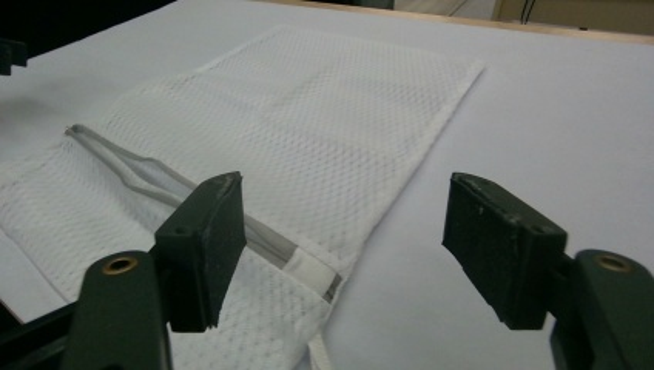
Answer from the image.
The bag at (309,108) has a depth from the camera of 31 centimeters.
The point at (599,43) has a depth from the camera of 36 centimeters.
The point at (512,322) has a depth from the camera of 8 centimeters.
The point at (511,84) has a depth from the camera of 31 centimeters.
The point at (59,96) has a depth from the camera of 38 centimeters.
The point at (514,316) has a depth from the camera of 7 centimeters.
